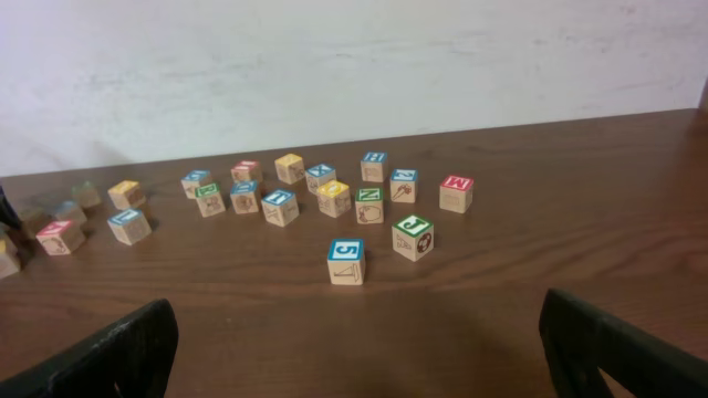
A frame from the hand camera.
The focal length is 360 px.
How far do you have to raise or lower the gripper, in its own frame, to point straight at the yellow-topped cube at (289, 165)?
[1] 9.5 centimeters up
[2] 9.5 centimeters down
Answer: 2
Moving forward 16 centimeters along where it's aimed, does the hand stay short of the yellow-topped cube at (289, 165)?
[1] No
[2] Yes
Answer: 2
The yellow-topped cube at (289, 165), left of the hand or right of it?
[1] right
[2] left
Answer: 2
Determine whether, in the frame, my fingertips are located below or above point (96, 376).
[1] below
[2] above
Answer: 2
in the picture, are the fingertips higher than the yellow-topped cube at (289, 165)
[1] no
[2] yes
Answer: 1
